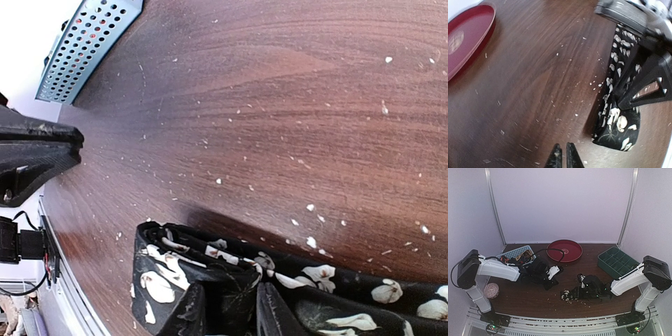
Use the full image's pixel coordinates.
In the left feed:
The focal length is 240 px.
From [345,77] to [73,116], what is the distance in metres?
0.44

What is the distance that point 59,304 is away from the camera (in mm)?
323

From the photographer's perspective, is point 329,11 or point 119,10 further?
point 119,10

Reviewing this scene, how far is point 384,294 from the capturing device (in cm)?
6.7

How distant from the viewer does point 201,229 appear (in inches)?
5.37

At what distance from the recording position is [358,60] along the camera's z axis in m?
0.09

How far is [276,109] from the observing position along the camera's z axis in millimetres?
118

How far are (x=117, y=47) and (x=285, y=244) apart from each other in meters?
0.34

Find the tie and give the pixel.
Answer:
(181, 270)

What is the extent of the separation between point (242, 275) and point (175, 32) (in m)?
0.21

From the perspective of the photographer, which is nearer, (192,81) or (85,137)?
(192,81)

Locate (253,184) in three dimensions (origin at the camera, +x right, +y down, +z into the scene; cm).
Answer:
(1.3, 0.9, 12.0)

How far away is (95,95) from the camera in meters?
0.31

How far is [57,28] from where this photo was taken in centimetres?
45.7

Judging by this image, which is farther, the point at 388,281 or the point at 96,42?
the point at 96,42

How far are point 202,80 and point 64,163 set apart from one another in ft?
0.34

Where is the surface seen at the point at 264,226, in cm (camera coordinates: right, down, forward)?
(1.8, 2.9, 11.2)

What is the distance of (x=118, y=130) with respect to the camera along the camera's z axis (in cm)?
22.9
